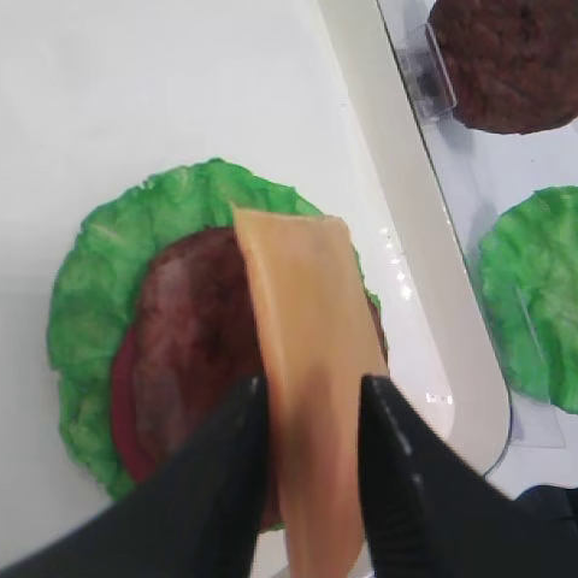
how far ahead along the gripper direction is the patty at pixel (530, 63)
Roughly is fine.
~7 in
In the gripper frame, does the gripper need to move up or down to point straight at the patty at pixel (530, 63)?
up
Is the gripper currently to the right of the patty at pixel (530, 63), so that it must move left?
no
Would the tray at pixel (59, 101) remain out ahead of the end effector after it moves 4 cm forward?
yes
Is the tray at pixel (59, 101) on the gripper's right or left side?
left
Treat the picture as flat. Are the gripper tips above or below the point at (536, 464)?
above
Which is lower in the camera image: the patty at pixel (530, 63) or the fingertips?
the fingertips
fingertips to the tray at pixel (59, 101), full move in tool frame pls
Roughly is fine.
left 3 in, up 2 in, forward 4 in
